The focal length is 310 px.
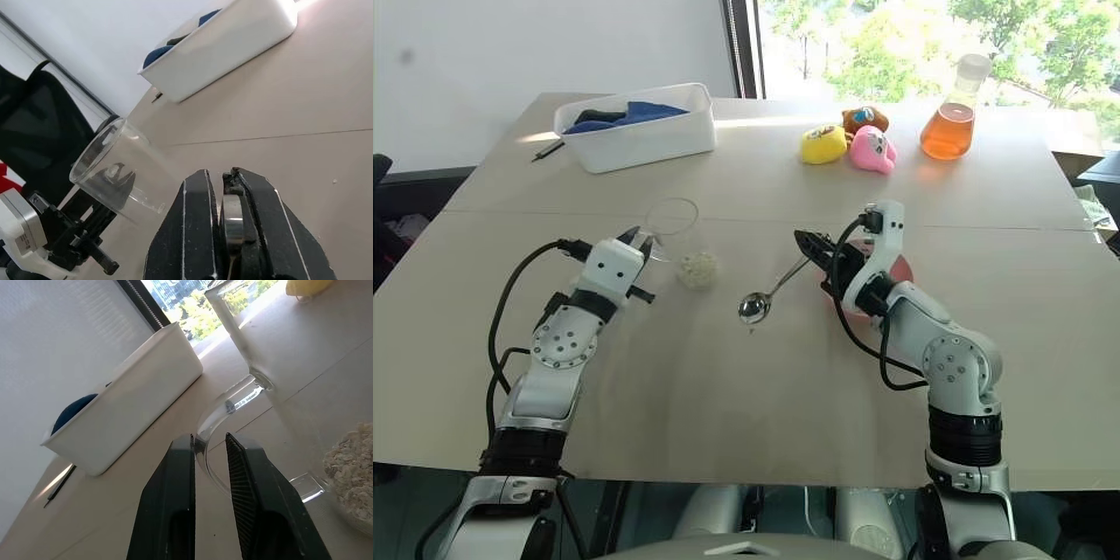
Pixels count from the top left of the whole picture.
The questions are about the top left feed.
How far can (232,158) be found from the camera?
12.91 inches

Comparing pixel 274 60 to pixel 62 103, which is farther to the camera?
pixel 62 103

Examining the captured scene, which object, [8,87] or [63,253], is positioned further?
[8,87]

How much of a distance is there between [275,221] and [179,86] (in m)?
0.483

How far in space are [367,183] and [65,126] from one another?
1.056 m

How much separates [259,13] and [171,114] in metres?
0.224

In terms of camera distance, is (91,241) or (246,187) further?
(91,241)

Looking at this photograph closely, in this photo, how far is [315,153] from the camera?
0.811 ft

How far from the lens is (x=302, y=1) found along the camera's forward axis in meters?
0.499

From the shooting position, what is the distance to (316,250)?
0.203 feet

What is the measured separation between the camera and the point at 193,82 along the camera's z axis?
1.727 ft

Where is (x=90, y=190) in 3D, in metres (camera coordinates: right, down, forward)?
(-0.076, 0.040, 0.243)

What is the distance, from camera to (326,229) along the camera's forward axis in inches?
7.58

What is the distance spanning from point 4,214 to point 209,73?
364 mm

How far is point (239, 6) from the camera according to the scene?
0.415 meters

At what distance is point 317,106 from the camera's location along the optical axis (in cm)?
29.0

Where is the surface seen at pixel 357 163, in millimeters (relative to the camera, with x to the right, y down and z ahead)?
(119, 16, 212)

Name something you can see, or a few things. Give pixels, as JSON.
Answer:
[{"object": "black chair", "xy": [20, 132]}]
